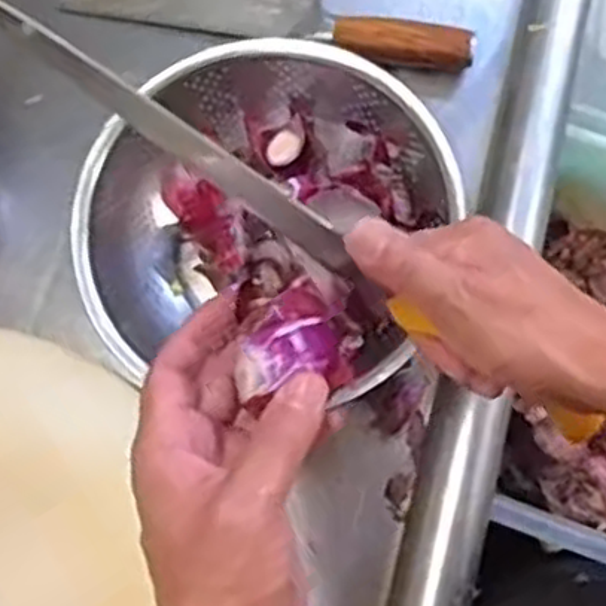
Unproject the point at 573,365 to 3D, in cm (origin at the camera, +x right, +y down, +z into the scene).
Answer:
(11.5, 2.6, 38.6)

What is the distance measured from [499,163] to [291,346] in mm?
295

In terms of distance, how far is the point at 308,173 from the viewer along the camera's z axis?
0.60 m

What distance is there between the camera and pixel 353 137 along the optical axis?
592 mm

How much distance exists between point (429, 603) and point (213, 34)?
1.340 feet

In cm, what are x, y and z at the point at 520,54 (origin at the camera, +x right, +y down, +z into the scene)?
(15.5, -17.7, 62.7)

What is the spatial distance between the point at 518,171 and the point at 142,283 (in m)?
0.26

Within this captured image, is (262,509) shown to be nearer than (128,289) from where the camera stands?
Yes

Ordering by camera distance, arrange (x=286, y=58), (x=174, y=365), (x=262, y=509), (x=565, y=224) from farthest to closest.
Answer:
(x=565, y=224) > (x=286, y=58) > (x=174, y=365) > (x=262, y=509)

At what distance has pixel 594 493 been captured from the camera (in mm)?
770

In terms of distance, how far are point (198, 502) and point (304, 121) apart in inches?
13.17

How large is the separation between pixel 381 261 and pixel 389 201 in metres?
0.19

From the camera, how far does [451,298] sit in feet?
1.29

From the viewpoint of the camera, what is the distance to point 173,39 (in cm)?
65.4

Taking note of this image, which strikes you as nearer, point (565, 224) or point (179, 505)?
point (179, 505)

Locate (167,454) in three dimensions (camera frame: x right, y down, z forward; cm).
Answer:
(-5.2, 5.8, 37.2)

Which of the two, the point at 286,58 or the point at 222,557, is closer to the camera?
the point at 222,557

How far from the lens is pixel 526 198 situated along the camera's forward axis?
597mm

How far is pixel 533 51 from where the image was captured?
624 mm

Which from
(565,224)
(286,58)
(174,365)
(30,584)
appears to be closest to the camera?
(174,365)

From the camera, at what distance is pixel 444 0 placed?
66.6 centimetres

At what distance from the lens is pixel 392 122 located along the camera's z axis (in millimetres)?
588

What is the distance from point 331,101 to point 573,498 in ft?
1.29
